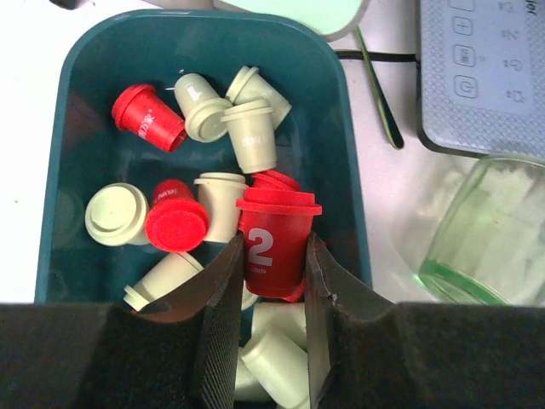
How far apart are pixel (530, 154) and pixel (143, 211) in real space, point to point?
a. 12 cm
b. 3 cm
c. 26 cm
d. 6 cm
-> c
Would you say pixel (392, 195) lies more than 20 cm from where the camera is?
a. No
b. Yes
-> b
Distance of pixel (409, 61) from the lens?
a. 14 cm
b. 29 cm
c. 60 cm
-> b
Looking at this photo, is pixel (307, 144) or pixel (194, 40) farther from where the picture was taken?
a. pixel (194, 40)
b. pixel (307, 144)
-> b
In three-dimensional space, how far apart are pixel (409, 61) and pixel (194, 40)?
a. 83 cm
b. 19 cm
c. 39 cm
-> b
